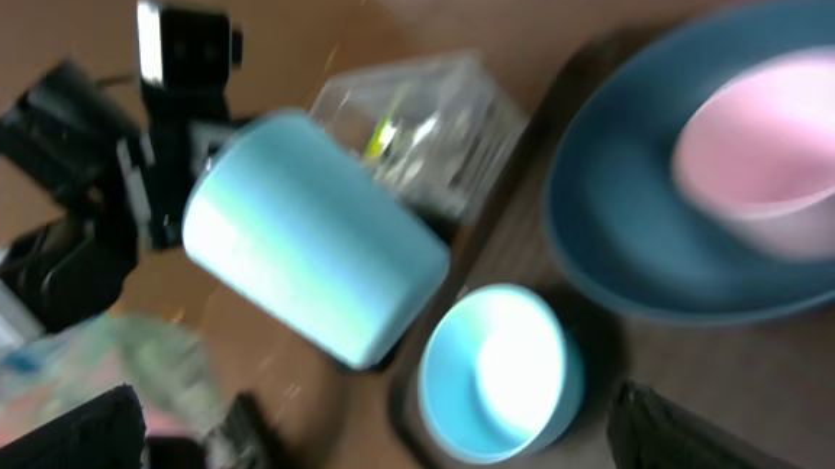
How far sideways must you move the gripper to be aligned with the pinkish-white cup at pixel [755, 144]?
Right: 19 centimetres
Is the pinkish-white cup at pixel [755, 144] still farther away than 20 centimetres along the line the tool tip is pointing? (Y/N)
N
